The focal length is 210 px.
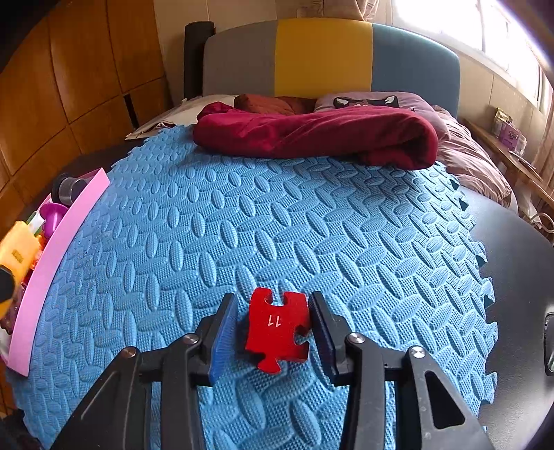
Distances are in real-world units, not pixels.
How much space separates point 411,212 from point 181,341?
0.697 feet

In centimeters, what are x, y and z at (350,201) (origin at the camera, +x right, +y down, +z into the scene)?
(7.2, -3.7, 18.5)

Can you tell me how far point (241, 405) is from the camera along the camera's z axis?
0.09 metres

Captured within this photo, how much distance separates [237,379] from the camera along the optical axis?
98 mm

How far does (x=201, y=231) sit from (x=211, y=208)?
0.093 ft

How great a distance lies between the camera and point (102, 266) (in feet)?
0.50

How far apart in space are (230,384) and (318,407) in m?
0.05

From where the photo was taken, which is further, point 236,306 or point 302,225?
point 302,225

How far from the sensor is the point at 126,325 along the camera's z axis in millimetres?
117

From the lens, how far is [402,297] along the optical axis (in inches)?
4.82

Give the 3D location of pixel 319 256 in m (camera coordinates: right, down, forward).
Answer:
(0.034, 0.011, 0.149)

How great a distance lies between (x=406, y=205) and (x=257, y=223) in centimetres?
14.9

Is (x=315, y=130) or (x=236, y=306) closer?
(x=236, y=306)

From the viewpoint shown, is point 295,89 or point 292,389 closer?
point 292,389

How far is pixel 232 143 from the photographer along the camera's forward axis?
0.24m

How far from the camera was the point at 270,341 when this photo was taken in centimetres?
9.8

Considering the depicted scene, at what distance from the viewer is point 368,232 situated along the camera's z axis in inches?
6.36
